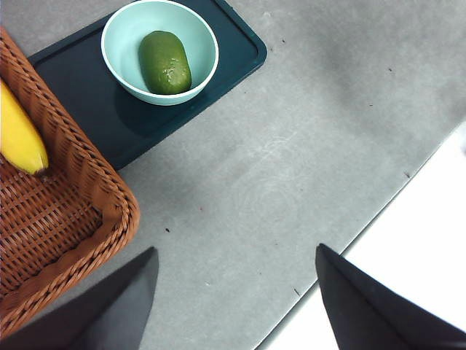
**If the banana started tipping sideways toward the olive-green avocado, which side of the banana, right or left as the camera sees it, would need a brace?**
Right

**To drag the banana away from the centre of the photo, which way should it be pulled, left or right?**
Left

**Swinging the camera to the left, is the wicker basket at (67, 220) lost from view earlier or later than the middle of the current shot?**
Later

**Which border of the frame, left or right, lies nearest the light teal bowl at (141, 17)?**
Left

